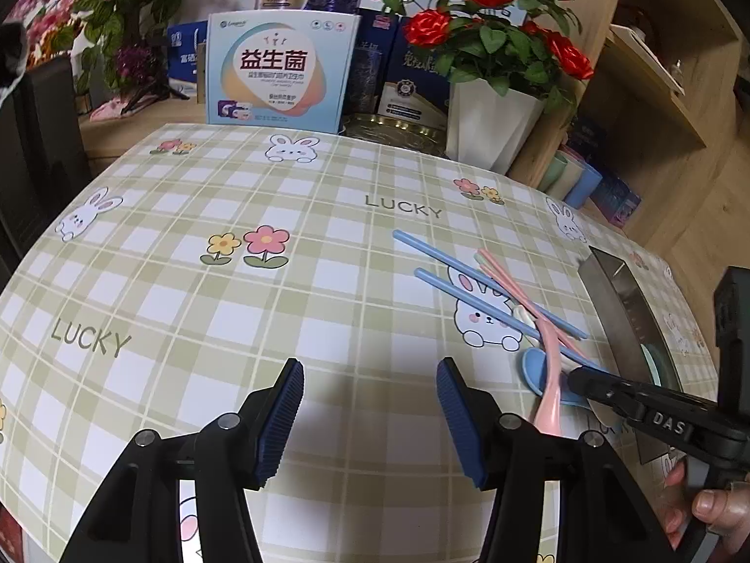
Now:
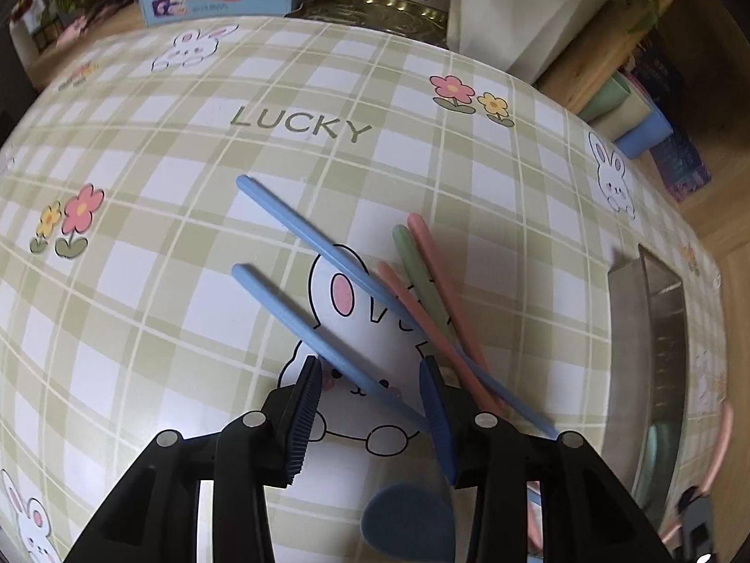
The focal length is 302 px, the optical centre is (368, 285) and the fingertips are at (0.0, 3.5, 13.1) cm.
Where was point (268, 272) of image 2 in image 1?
[430, 272]
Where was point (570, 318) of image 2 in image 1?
[565, 291]
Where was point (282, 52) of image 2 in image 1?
[366, 163]
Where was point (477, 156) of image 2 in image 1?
[494, 221]
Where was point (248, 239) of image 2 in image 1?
[411, 260]
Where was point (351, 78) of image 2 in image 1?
[416, 183]
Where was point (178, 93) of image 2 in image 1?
[311, 180]
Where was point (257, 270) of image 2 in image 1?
[426, 271]
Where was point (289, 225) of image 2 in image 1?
[429, 254]
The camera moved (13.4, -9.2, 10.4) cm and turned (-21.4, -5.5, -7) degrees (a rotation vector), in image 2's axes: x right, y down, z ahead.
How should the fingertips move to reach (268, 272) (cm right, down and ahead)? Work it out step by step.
Match in image 1: (430, 272)
Lens distortion: small
Corrected for the turn = (430, 272) rotated by (21.4, 5.5, 7) degrees = (477, 161)
Disparity in x = 477 − 268 = 209 px
Pixels from centre = 477 − 368 = 109 px
Depth = (focal length × move right − pixels from centre × move ahead) ÷ disparity = (302 × 13.4 − 109 × 10.4) ÷ 209 = (4046.8 − 1133.6) ÷ 209 = 2913.2 ÷ 209 = 13.9 cm
Right of the camera ≈ -4.8 cm
Down from the camera ≈ -0.6 cm
From the fingertips = (right, down, depth) − fingertips = (-4.8, -0.6, 13.9) − (0.0, 3.5, 13.1) = (-4.8, -4.1, 0.8) cm
Is that point where the fingertips would close? no
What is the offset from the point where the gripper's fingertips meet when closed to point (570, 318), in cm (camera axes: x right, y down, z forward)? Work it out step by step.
Match in image 1: (565, 291)
Lens distortion: large, but it mostly cancels out here
Corrected for the turn = (565, 291) rotated by (21.4, 5.5, 7) degrees = (626, 200)
Disparity in y = 200 − 318 = -118 px
Pixels from centre = 200 − 285 = -85 px
Depth = (focal length × move down − pixels from centre × move ahead) ÷ disparity = (302 × (-9.2) − (-85) × 10.4) ÷ (-118) = (-2778.4 − (-884)) ÷ (-118) = -1894.4 ÷ (-118) = 16.1 cm
Right of the camera ≈ 12.9 cm
Down from the camera ≈ 2.1 cm
From the fingertips = (right, down, depth) − fingertips = (12.9, 2.1, 16.1) − (0.0, 3.5, 13.1) = (12.9, -1.4, 3.0) cm
Is that point where the fingertips would close? no
